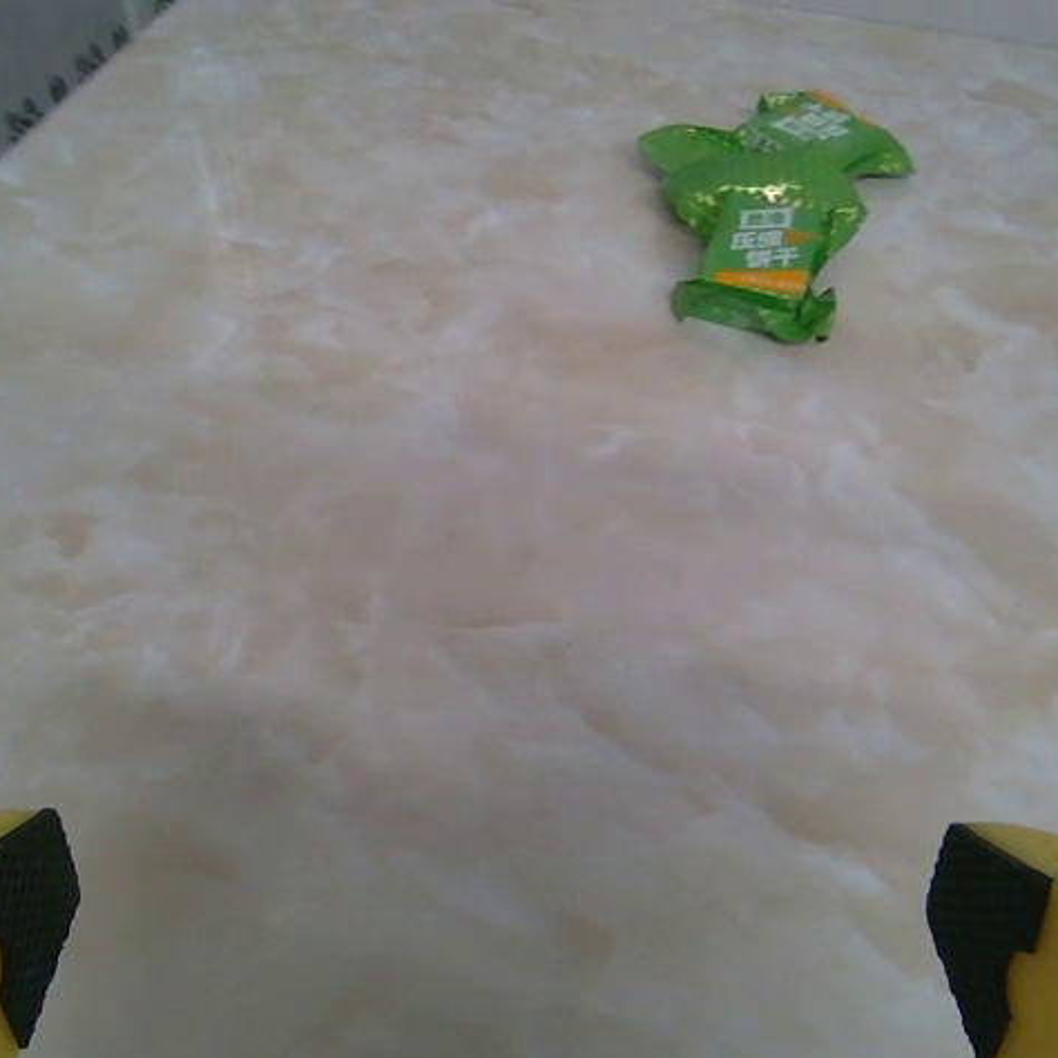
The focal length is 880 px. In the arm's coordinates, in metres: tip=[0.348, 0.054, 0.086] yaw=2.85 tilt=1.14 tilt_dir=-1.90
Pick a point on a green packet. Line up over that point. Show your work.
Green packet: pixel (764, 257)
Where the gripper would land: (466, 1010)
Offset right in the image ≈ 0.081 m
Offset up in the image ≈ 0.195 m
Image right, in the arm's axes = (cos(yaw), sin(yaw)) = (cos(2.85), sin(2.85)) = (-0.958, 0.287)
Image up, in the arm's axes = (-sin(yaw), cos(yaw)) = (-0.287, -0.958)
Move = offset right × image right + offset up × image up = 0.081 × (-0.958, 0.287) + 0.195 × (-0.287, -0.958) = (-0.134, -0.164) m
Target = tip + move = (0.348, 0.054) + (-0.134, -0.164) = (0.214, -0.110) m
Distance to move = √((-0.134)² + (-0.164)²) = 0.212 m
Lined up already (within 0.02 m)? 0.212 ≥ 0.02, so no
